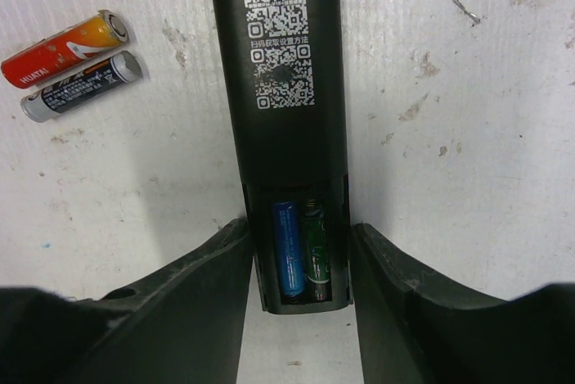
Prompt: If the blue battery near (285, 210) and the dark battery near (114, 72) traded places, would the blue battery near (285, 210) then be on the left or right of the dark battery near (114, 72) in the photo?
A) right
B) left
Response: B

Prompt: Is it false that the orange battery near (94, 36) sits right of the photo's centre?
A) no
B) yes
Response: B

Prompt: With col = int(2 * x / width), which index would the orange battery near (94, 36) get, column 1 or column 0?
A) column 1
B) column 0
Response: B

Prompt: To bring the blue battery near (285, 210) horizontally closer to the dark battery near (114, 72), is moving it rightward in the image the wrong way?
A) no
B) yes
Response: B

Prompt: Plotting raw top-origin pixel (x, y) centers on a standard y-up chart, which point sits nearer the chart's bottom, the blue battery near (285, 210) or the dark battery near (114, 72)?
A) the blue battery
B) the dark battery
Response: B

